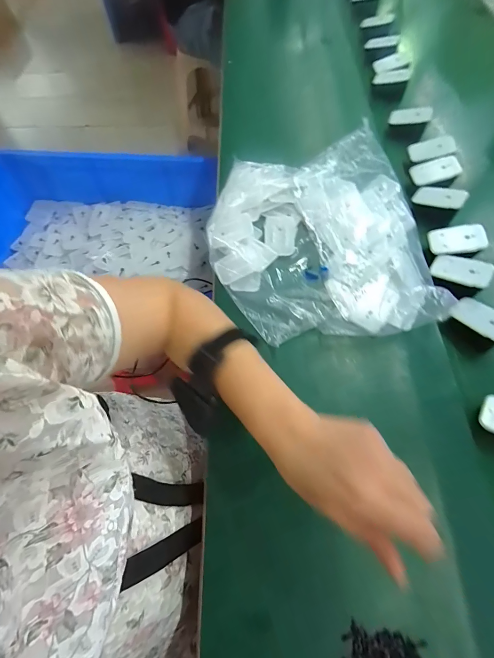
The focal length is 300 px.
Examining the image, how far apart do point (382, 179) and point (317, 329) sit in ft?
0.87

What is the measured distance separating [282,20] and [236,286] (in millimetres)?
1089

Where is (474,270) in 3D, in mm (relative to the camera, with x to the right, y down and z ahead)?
(293, -75, 391)

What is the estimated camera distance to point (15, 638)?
0.16 meters

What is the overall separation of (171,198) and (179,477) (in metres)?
0.70

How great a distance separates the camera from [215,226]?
45.1 centimetres

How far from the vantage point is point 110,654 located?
0.919 feet

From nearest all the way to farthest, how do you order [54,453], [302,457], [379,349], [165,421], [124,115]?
[54,453] < [302,457] < [379,349] < [165,421] < [124,115]

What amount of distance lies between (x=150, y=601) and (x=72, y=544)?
0.561ft

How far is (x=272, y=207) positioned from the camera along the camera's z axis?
18.86 inches

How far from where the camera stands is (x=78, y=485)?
19.8 cm

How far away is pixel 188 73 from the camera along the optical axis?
4.358ft

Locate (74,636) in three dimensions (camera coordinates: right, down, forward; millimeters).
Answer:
(-107, 192, 190)

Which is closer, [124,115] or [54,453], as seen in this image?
[54,453]

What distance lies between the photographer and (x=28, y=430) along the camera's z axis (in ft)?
0.52

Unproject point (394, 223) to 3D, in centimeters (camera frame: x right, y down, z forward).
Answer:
(21.3, -15.2, 43.9)

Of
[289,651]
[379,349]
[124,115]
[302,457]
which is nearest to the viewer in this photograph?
[302,457]

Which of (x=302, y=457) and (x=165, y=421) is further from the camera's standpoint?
(x=165, y=421)

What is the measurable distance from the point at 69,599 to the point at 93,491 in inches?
2.45

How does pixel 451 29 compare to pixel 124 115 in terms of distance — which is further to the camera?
pixel 124 115

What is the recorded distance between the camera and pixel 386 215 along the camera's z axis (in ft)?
1.46

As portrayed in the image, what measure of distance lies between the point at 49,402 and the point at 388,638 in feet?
1.14

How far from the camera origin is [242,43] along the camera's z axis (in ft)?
3.41
